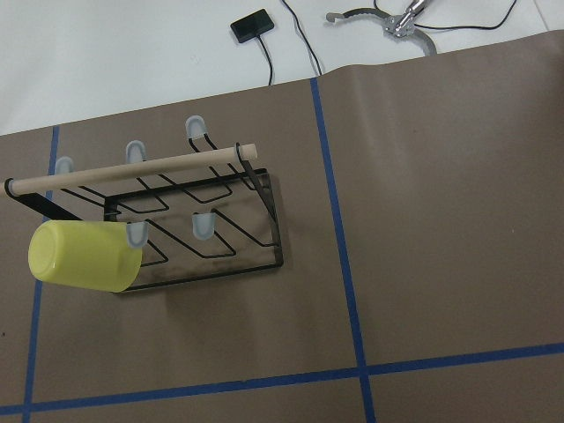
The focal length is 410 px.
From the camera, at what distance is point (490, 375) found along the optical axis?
0.43 meters

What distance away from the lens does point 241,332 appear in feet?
1.59

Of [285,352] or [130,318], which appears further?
[130,318]

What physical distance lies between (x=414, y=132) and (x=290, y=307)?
0.28 meters

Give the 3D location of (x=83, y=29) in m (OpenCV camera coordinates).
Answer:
(-0.413, -0.382, 0.847)

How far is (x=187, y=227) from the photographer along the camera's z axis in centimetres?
54.3

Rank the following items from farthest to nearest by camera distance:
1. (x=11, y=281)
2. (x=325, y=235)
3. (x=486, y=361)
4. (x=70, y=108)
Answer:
1. (x=70, y=108)
2. (x=11, y=281)
3. (x=325, y=235)
4. (x=486, y=361)

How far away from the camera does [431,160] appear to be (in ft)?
1.72

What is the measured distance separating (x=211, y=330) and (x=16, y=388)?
0.26 metres

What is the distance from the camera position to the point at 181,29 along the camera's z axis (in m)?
0.81

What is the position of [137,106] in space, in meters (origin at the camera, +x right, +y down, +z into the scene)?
(-0.268, -0.198, 0.755)

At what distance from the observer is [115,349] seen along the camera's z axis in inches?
19.68

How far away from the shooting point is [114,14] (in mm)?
850

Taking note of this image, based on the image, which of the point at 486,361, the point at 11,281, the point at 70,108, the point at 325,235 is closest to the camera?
the point at 486,361

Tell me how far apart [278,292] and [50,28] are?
78.2cm

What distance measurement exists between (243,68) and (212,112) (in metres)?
0.19

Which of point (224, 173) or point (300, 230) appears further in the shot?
point (224, 173)

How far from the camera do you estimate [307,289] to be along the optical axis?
1.610ft

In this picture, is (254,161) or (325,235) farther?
(254,161)

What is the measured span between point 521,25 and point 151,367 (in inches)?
30.98

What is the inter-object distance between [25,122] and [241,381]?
654 millimetres

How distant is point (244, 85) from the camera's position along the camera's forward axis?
73.6 centimetres

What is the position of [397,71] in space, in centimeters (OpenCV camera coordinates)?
(16.2, -19.9, 57.5)
